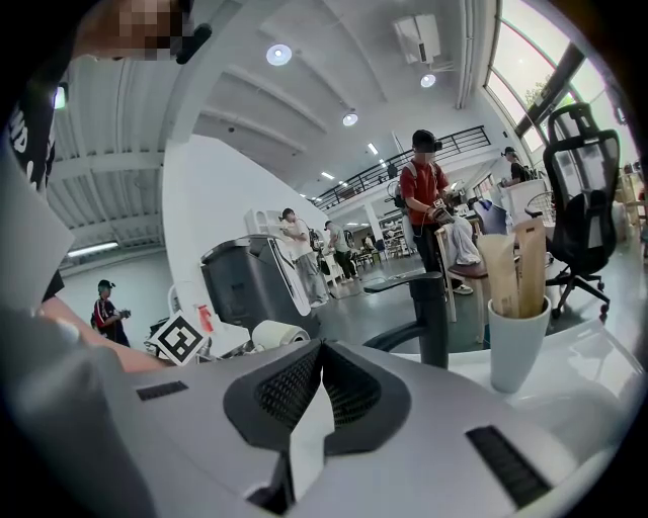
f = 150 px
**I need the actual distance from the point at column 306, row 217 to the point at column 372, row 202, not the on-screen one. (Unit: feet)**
9.5

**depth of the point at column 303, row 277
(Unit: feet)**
7.6

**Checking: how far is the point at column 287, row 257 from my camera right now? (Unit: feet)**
4.5

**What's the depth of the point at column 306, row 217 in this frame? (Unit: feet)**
12.2

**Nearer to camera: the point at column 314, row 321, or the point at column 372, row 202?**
point at column 314, row 321

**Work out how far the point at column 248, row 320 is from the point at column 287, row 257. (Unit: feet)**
2.1

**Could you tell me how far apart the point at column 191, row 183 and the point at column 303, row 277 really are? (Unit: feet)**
7.2

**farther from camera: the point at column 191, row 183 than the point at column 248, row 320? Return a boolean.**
True

